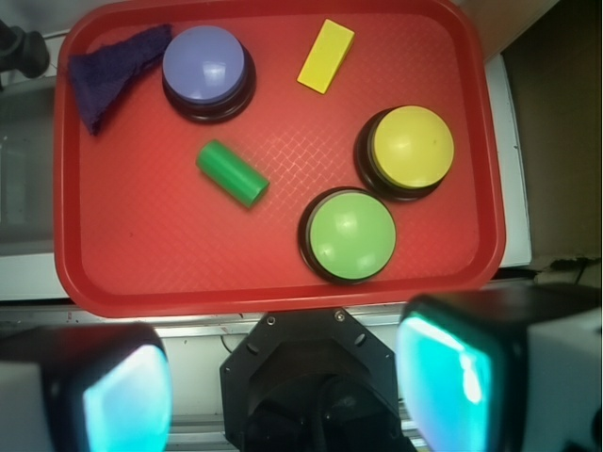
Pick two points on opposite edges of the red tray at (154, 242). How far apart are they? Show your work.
Actual size ≈ 41.1 cm
Opposite edges: (55, 161), (493, 144)
Apparent size = sqrt((493 - 55)^2 + (161 - 144)^2) = 438 px
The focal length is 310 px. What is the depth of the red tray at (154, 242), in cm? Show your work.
Distance = focal length * actual size / apparent size = 310 * 41.1 / 438 = 29.1 cm
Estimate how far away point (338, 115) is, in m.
0.294
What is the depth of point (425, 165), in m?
0.253
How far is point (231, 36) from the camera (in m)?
0.270
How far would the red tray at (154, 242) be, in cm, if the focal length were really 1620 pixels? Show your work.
Distance = focal length * actual size / apparent size = 1620 * 41.1 / 438 = 152.0 cm
